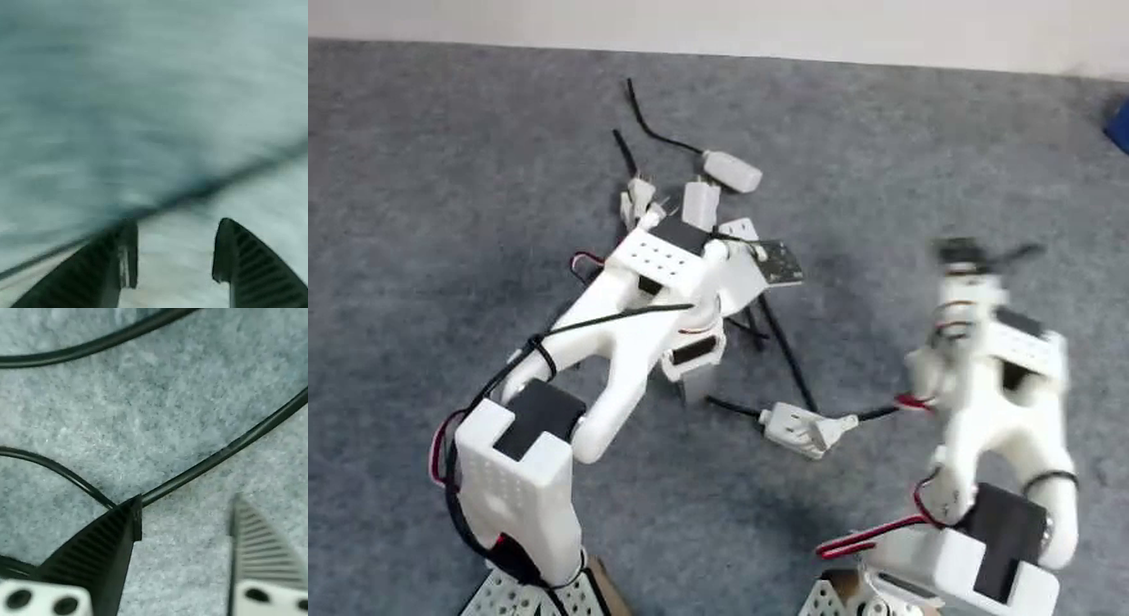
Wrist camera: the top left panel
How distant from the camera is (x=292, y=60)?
0.114 meters

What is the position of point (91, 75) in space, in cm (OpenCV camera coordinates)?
(-1.7, -2.2, 11.5)

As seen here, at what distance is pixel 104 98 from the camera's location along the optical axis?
11.7 cm

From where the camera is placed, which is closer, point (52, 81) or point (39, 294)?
point (39, 294)

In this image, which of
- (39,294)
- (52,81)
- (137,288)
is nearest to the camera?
(39,294)

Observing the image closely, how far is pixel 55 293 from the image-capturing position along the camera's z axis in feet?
0.312

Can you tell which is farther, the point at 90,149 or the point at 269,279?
the point at 90,149

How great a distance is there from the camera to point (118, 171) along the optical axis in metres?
0.124

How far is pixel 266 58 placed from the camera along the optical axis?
113 millimetres

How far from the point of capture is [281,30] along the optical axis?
111 millimetres

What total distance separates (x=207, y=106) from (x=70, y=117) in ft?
0.130

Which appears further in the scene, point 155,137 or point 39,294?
point 155,137

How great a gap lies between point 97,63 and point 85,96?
1.0 centimetres

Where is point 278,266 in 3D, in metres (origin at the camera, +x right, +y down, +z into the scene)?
(0.031, 0.028, 0.102)

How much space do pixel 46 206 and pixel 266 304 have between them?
72 millimetres

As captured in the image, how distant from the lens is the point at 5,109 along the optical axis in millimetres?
118

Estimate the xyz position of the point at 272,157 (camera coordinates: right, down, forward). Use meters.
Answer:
(0.036, 0.001, 0.123)

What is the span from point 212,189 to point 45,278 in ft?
0.181

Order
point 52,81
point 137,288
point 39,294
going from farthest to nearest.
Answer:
point 137,288 > point 52,81 > point 39,294

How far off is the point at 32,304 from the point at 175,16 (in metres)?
0.079

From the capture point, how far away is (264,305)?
89 millimetres

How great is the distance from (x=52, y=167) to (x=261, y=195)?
65 mm

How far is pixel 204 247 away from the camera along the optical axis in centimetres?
13.3
